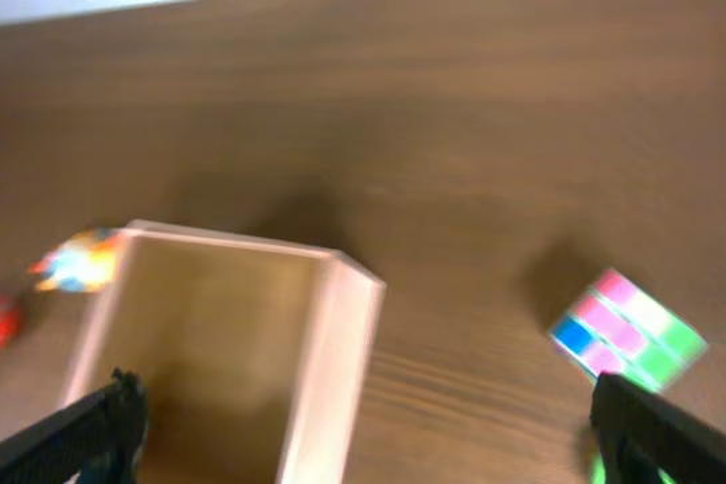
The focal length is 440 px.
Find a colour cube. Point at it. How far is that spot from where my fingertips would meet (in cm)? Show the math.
Where the fingertips would meet: pixel (358, 400), depth ~ 9.5 cm
Colour cube: pixel (619, 334), depth ~ 25.0 cm
Ahead = object depth - fingertip depth = 25.0 - 9.5 = 15.5 cm
Right of the fingertips ~ 15.0 cm
Down from the fingertips ~ 1.9 cm
Total distance = sqrt(ahead**2 + right**2 + down**2) = sqrt(15.5**2 + 15.0**2 + 1.9**2) = 21.7 cm
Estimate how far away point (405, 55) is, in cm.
41.5
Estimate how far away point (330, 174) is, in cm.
40.5
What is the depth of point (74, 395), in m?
0.327
